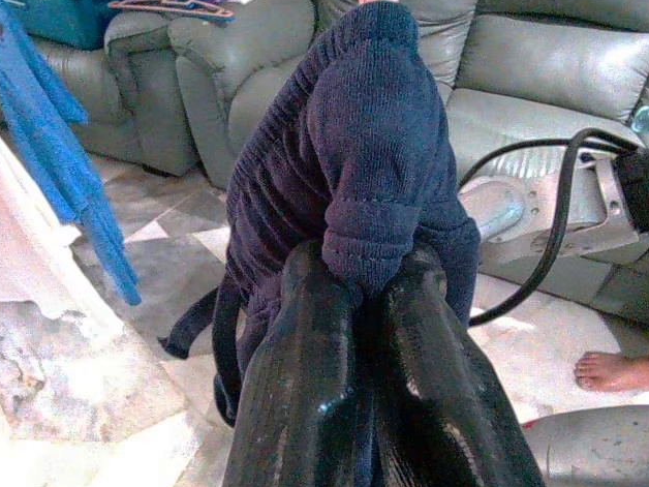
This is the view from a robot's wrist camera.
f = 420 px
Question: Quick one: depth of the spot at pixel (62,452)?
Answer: 34.7 in

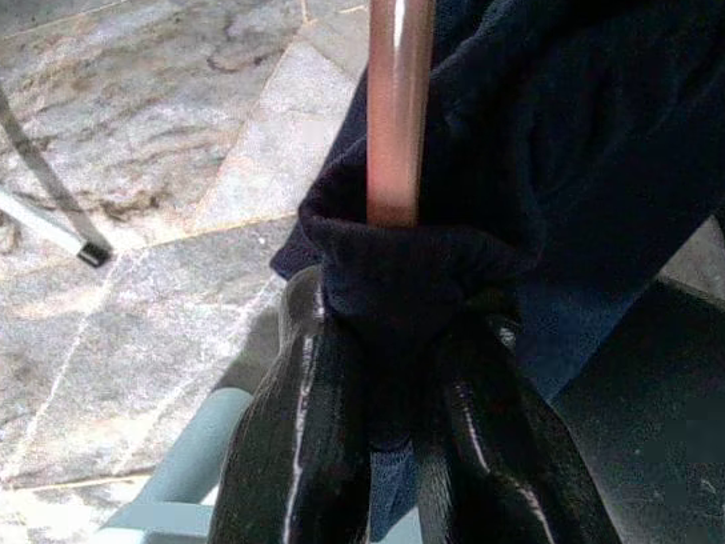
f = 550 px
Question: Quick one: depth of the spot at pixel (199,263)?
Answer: 27.4 in

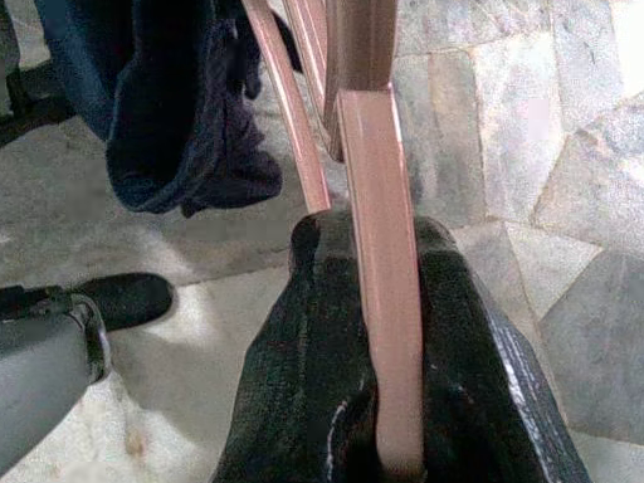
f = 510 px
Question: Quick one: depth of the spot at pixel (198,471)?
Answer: 27.5 in

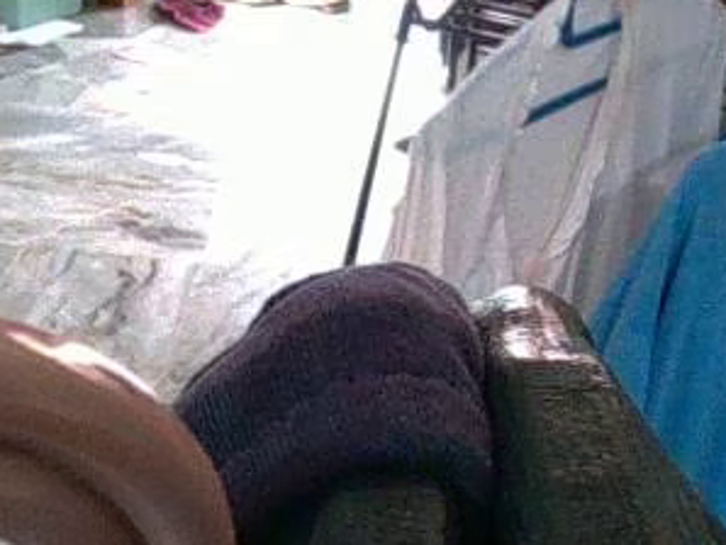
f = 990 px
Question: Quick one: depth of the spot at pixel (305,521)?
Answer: 2.5 in

